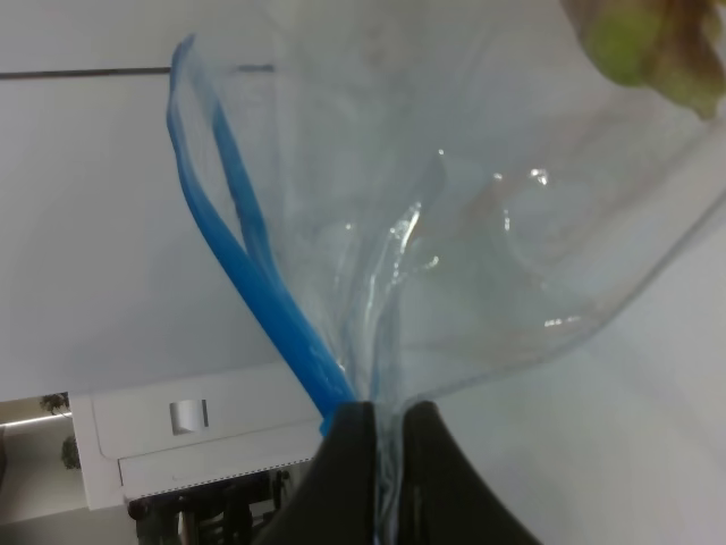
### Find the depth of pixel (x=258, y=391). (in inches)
60.1 inches, roughly.

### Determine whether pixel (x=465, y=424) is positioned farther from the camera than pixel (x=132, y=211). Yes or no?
no

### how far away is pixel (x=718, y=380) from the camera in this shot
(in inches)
I'd estimate 8.9 inches.

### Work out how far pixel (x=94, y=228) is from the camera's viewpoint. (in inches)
Roughly 30.8 inches.

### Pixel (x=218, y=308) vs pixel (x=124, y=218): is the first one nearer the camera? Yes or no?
no

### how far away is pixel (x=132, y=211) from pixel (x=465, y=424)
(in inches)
It comes to 20.4 inches.

